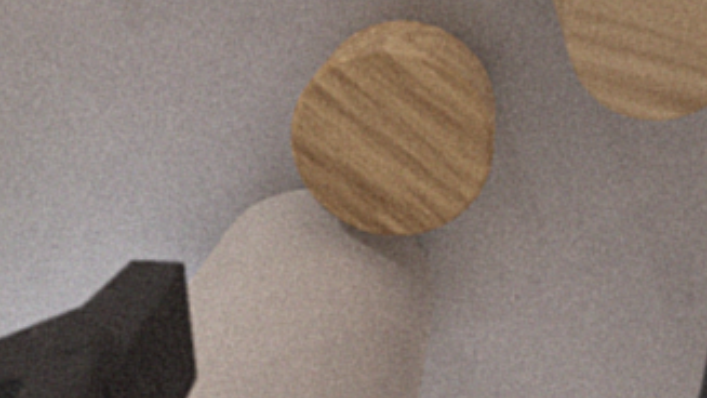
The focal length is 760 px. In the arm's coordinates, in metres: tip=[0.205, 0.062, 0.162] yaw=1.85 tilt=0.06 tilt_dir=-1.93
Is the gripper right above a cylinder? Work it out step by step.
Cylinder: at (396, 130)
Going straight down, the gripper lands at: (473, 129)
Error right in the picture ≈ -0.019 m
Error up in the picture ≈ -0.002 m
Picture right, in the arm's axes = (cos(yaw), sin(yaw)) = (cos(1.85), sin(1.85)) = (-0.276, 0.961)
Picture up, in the arm's axes = (-sin(yaw), cos(yaw)) = (-0.961, -0.276)
Move = error right × picture right + error up × picture up = -0.019 × (-0.276, 0.961) + (-0.002) × (-0.961, -0.276) = (0.007, -0.018) m
New position = tip + move = (0.205, 0.062) + (0.007, -0.018) = (0.212, 0.044) m
Length of the move = √(0.007² + (-0.018)²) = 0.019 m
Lined up (within 0.02 m)? 0.019 < 0.02, so yes
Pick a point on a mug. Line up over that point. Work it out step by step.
Mug: at (286, 386)
Going straight down, the gripper lands at: (473, 129)
Error right in the picture ≈ -0.035 m
Error up in the picture ≈ -0.037 m
Picture right, in the arm's axes = (cos(yaw), sin(yaw)) = (cos(1.85), sin(1.85)) = (-0.276, 0.961)
Picture up, in the arm's axes = (-sin(yaw), cos(yaw)) = (-0.961, -0.276)
Move = error right × picture right + error up × picture up = -0.035 × (-0.276, 0.961) + (-0.037) × (-0.961, -0.276) = (0.045, -0.023) m
New position = tip + move = (0.205, 0.062) + (0.045, -0.023) = (0.250, 0.039) m
Length of the move = √(0.045² + (-0.023)²) = 0.051 m
Already lined up (within 0.02 m)? 0.051 ≥ 0.02, so no
